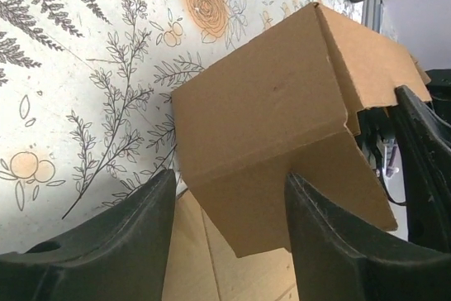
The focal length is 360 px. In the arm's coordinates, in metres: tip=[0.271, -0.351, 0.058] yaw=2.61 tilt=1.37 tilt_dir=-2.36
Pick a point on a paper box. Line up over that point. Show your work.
Paper box: at (268, 108)
Going straight down, the gripper lands at: (232, 178)
Gap right in the picture ≈ 0.000 m
Gap up in the picture ≈ 0.027 m
Picture right, in the arm's axes = (cos(yaw), sin(yaw)) = (cos(2.61), sin(2.61)) = (-0.862, 0.507)
Picture up, in the arm's axes = (-sin(yaw), cos(yaw)) = (-0.507, -0.862)
Move = gap right * picture right + gap up * picture up = 0.000 * (-0.862, 0.507) + 0.027 * (-0.507, -0.862) = (-0.014, -0.023) m
New position = tip + move = (0.271, -0.351) + (-0.014, -0.023) = (0.257, -0.374) m
Length of the move = sqrt((-0.014)^2 + (-0.023)^2) = 0.027 m
Lined up already (within 0.02 m)? 0.027 >= 0.02, so no
